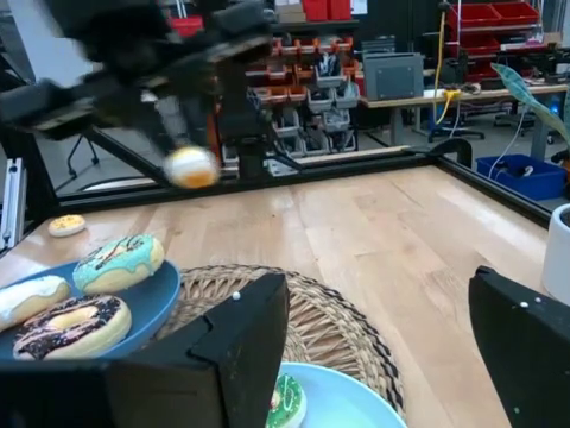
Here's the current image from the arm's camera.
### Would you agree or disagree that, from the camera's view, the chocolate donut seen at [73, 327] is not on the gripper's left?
disagree

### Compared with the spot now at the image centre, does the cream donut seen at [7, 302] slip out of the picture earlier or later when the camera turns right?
earlier

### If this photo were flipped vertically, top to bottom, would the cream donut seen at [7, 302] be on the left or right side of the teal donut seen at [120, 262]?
left

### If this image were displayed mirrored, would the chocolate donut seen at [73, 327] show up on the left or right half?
right

